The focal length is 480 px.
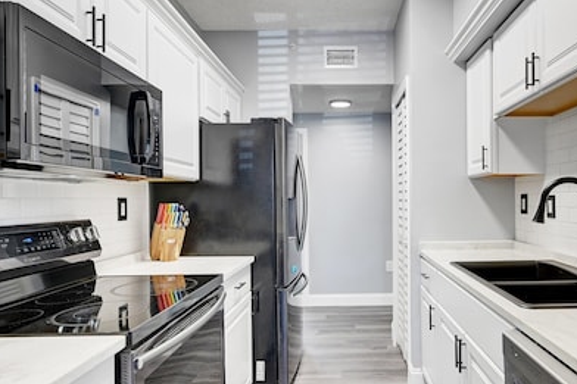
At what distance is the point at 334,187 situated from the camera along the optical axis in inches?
207

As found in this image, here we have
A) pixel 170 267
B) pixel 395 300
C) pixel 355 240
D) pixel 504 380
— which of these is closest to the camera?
pixel 504 380

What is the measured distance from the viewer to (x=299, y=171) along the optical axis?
3.25 m

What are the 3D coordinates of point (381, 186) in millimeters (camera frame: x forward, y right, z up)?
(5201, 1040, 62)

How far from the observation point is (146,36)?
2.28m

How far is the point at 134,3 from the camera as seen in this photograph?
216 centimetres

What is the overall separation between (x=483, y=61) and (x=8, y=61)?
2.21 meters

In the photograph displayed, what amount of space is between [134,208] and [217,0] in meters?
1.70

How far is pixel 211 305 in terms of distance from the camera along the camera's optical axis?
196cm

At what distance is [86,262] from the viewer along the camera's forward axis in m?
2.14

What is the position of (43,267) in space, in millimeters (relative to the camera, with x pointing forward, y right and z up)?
(1859, -872, -274)

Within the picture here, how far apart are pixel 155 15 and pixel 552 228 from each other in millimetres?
2229

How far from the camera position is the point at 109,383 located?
122 cm

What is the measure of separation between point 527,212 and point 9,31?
2.54 metres

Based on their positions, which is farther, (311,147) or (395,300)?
(311,147)

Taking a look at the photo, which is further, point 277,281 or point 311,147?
point 311,147

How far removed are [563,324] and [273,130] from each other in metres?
2.11

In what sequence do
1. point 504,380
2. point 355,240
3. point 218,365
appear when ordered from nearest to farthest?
point 504,380 → point 218,365 → point 355,240

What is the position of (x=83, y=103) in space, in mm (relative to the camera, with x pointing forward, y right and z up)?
(1634, -641, 278)

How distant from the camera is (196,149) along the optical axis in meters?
2.93

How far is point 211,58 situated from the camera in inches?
126

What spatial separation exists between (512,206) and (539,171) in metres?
0.49

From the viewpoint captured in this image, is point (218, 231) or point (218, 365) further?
point (218, 231)
